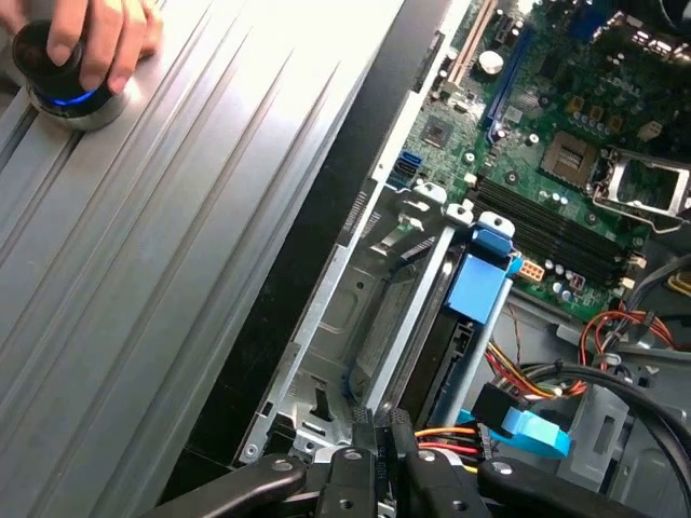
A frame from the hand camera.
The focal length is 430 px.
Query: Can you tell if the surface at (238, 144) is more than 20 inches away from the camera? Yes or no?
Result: No
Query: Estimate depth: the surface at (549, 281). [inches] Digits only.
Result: 13.4
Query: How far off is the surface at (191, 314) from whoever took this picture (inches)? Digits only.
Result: 13.2
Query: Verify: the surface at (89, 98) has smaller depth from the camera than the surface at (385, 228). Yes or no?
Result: No
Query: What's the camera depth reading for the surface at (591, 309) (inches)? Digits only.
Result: 13.4
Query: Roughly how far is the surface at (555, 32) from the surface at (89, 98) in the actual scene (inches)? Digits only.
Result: 15.1
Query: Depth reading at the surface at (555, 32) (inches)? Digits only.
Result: 14.3
